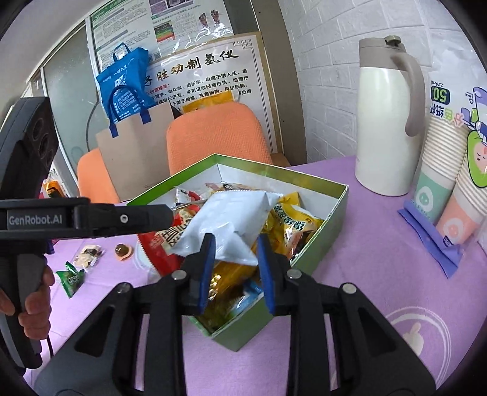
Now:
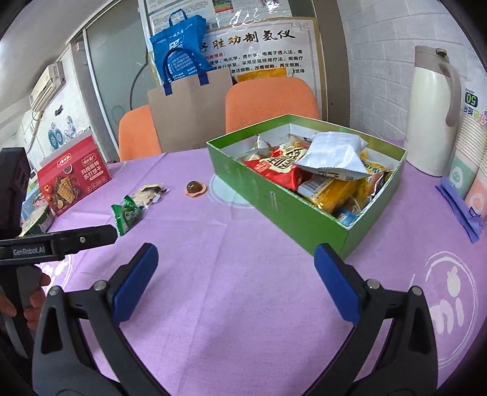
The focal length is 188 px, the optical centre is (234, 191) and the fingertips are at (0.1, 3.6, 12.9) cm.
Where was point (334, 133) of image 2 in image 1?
[226, 196]
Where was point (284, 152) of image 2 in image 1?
[183, 218]
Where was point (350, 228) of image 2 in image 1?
[220, 333]
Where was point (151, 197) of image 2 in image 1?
[89, 261]
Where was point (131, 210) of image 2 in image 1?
[72, 275]
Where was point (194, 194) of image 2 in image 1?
[122, 258]
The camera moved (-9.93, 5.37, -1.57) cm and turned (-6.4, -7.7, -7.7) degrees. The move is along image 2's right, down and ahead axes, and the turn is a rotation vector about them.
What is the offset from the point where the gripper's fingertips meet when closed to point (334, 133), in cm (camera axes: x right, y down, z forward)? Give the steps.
Match in image 1: (226, 196)
Lens distortion: too large to triangulate
Depth ≈ 19.2 cm
Right of the camera ≈ 11.7 cm
Down from the camera ≈ -6.9 cm
Offset = (right, down, depth) - fingertips = (11.7, -6.9, 19.2) - (0.1, 3.6, 12.9) = (11.6, -10.5, 6.3) cm
Between the fingers? no
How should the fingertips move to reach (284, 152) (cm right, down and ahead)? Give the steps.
Match in image 1: (183, 218)
Lens distortion: small
With the camera's turn undone = (183, 218) rotated by (6.4, 7.7, 7.7) degrees = (208, 191)
Disparity in x = 208 - 284 = -76 px
Pixels from centre = 208 - 234 = -26 px
Depth = (focal length * move right - pixels from centre * move ahead) / disparity = (188 * (-9.93) - (-26) * (-1.57)) / (-76) = (-1866.84 - 40.82) / (-76) = -1907.66 / (-76) = 25.1 cm
Right of the camera ≈ 6.9 cm
Down from the camera ≈ -5.5 cm
Offset = (right, down, depth) - fingertips = (6.9, -5.5, 25.1) - (0.1, 3.6, 12.9) = (6.8, -9.1, 12.2) cm
Between the fingers? no
